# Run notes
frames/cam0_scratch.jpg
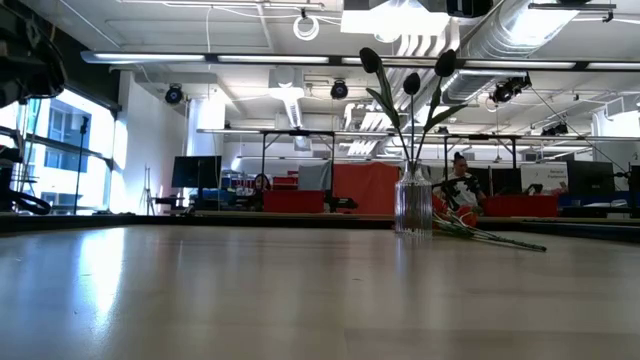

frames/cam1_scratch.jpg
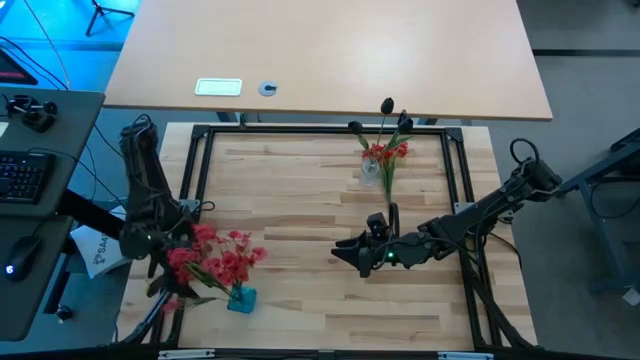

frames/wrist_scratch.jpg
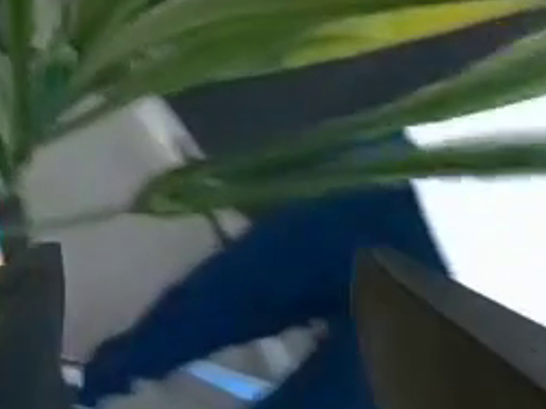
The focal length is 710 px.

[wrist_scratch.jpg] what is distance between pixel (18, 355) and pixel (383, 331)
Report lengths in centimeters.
4.8cm
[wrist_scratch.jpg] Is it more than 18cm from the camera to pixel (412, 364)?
nope
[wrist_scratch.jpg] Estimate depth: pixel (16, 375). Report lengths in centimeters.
7.8cm
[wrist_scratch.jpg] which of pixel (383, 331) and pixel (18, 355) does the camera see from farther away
pixel (383, 331)
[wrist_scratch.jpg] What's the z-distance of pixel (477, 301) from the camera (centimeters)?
9.0cm
